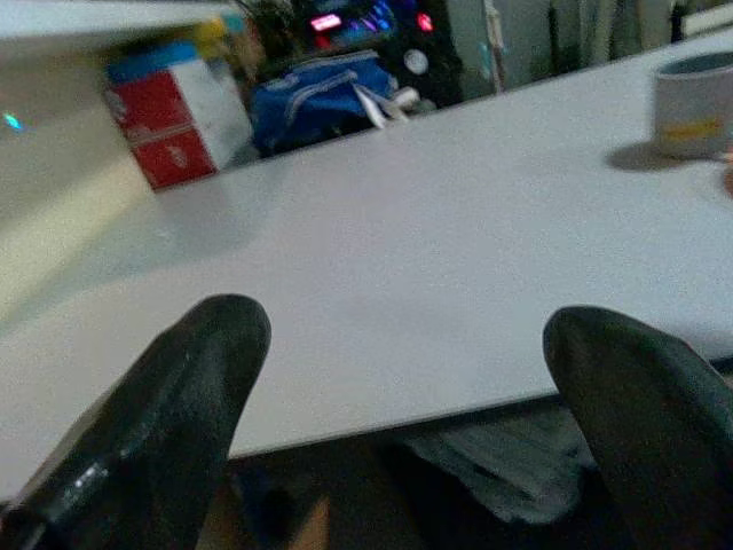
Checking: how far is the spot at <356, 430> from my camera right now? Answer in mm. 269 mm, roughly.
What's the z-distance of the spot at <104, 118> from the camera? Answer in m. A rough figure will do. 0.83 m from the camera.
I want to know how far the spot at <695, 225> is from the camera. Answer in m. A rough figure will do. Roughly 0.36 m from the viewpoint.
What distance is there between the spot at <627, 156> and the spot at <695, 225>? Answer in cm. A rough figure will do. Just about 16 cm.
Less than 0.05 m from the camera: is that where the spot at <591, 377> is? No
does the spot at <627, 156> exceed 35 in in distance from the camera No
